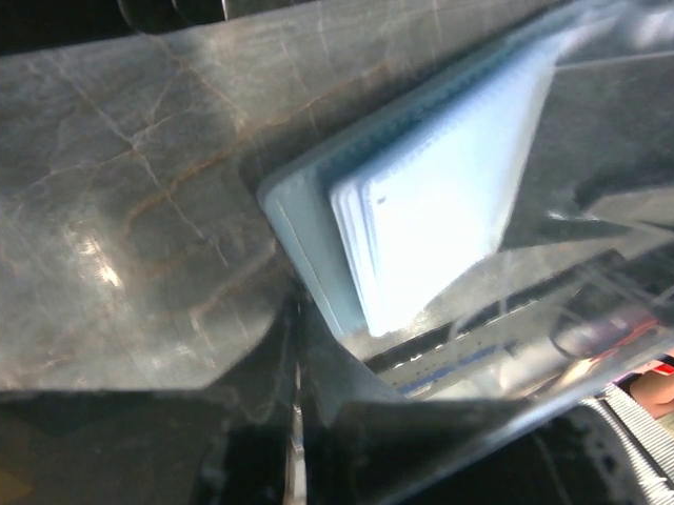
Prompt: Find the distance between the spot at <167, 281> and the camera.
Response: 10.7 cm

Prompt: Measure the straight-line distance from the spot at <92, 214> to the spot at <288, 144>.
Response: 3.9 cm

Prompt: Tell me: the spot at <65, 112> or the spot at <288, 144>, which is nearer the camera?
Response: the spot at <65, 112>

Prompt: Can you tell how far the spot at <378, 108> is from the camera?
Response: 9.6 cm

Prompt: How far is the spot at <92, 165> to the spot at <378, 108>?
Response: 5.6 cm

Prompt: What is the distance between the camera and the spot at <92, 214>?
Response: 8.1 cm

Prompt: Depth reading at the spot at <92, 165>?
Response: 7.3 cm

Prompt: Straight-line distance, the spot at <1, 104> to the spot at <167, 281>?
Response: 5.6 cm

